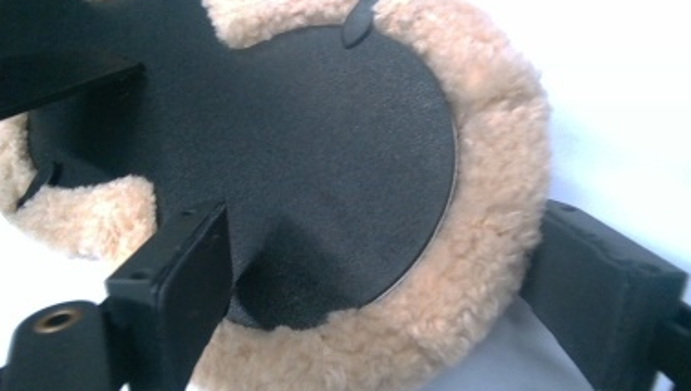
What distance separates the dark panel at <297, 141> from the camera? about 100 mm
Is the fleece at <498, 205> or is the surface at <626, 116> the farther one from the camera? the surface at <626, 116>
Checking: how far is the surface at <181, 324> from my camera right now? about 69 mm
